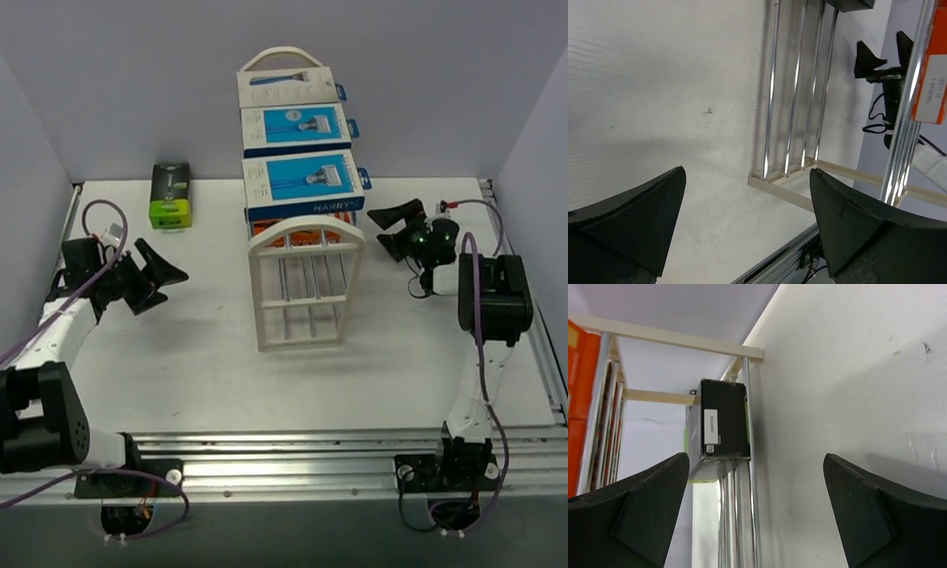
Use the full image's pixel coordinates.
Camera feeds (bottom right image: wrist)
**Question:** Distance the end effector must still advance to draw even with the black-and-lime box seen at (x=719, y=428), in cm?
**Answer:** Something like 8.2 cm.

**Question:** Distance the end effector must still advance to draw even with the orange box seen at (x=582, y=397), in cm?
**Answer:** About 8.5 cm.

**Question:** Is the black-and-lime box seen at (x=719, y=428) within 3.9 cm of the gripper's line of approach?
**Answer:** No.

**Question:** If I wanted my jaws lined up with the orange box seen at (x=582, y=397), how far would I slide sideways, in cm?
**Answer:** 16.7 cm to the left to line up with the orange box seen at (x=582, y=397).

